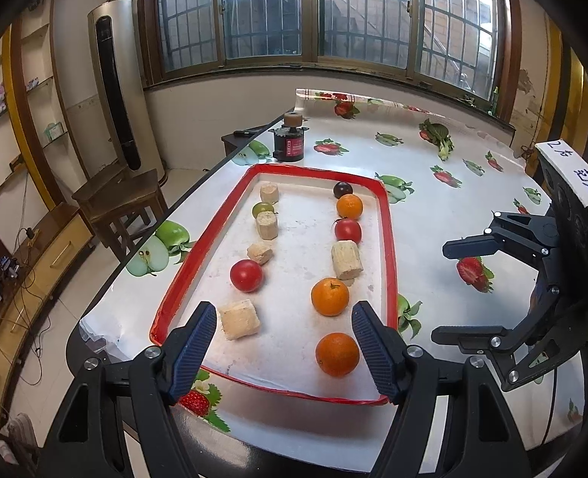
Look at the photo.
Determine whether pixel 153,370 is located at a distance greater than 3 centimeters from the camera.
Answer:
yes
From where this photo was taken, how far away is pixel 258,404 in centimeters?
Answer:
Maybe 15.0 centimeters.
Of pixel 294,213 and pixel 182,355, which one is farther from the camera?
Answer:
Pixel 294,213.
